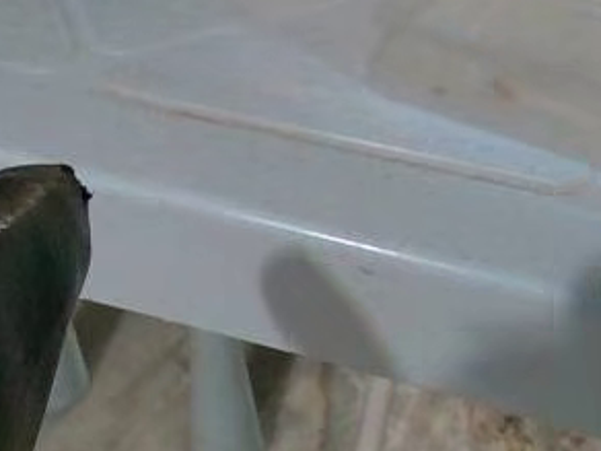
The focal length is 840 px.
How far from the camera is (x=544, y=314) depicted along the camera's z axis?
165 millimetres

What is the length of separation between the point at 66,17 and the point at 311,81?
0.265 ft

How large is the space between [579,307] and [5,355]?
11.8cm

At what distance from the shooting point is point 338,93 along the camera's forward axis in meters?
0.217

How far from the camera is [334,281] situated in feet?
0.582

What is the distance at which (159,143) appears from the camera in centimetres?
19.8

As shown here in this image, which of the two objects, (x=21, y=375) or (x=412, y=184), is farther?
(x=412, y=184)

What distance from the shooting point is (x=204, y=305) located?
0.631 ft

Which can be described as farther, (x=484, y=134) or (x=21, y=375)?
(x=484, y=134)

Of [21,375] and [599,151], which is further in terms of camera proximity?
[599,151]

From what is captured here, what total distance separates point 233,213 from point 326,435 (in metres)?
0.848

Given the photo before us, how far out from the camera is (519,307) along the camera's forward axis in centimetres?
16.6

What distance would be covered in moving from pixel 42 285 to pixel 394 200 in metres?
0.110

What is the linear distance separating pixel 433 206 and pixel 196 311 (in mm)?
59

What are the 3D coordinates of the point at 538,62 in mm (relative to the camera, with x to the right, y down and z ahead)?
(65, -45, 226)

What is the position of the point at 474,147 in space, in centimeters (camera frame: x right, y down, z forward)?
(4.2, -1.9, 20.0)

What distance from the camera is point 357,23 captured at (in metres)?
0.244

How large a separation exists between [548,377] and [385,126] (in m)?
0.071

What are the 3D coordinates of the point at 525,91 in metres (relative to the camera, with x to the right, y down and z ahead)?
(0.059, -0.035, 0.217)

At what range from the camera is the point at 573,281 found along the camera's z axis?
0.166 metres

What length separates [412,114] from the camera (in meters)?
0.210
